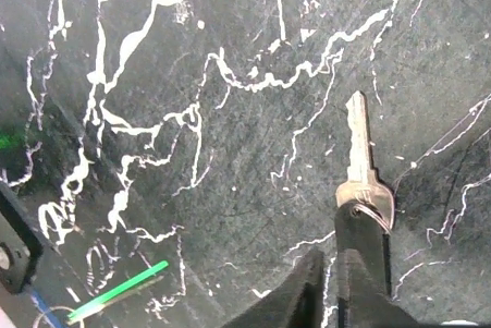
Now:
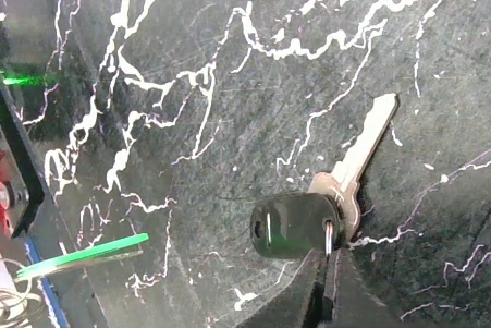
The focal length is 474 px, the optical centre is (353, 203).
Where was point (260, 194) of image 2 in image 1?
[261, 206]
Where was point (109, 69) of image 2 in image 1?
[93, 122]
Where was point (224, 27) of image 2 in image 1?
[202, 71]
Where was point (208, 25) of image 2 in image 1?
[186, 72]
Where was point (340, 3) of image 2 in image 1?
[302, 40]
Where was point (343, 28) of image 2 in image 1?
[308, 60]
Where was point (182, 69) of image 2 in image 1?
[167, 112]
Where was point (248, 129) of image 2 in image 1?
[240, 153]
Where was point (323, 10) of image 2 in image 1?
[289, 47]
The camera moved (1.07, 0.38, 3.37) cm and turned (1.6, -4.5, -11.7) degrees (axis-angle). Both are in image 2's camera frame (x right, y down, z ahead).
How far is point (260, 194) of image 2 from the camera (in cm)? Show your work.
Same point in image 1: (261, 206)
Lens distortion: small
Corrected for the turn = (261, 206) rotated by (-1.6, 4.5, 11.7) degrees = (299, 204)
Shift in x = 299 - 260 = 39 px
Pixels from centre = 299 - 353 = -54 px
Depth = (focal length * move right - pixels from centre * move ahead) / shift = (474 * 1.07 - (-54) * 3.37) / 39 = (507.18 - (-181.98)) / 39 = 689.16 / 39 = 17.7 cm
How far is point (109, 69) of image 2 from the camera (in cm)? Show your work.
Same point in image 1: (93, 122)
Lens distortion: small
Corrected for the turn = (93, 122) rotated by (-1.6, 4.5, 11.7) degrees = (160, 93)
Shift in x = 160 - 109 = 51 px
Pixels from centre = 160 - 353 = -193 px
Depth = (focal length * move right - pixels from centre * move ahead) / shift = (474 * 1.07 - (-193) * 3.37) / 51 = (507.18 - (-650.41)) / 51 = 1157.59 / 51 = 22.7 cm
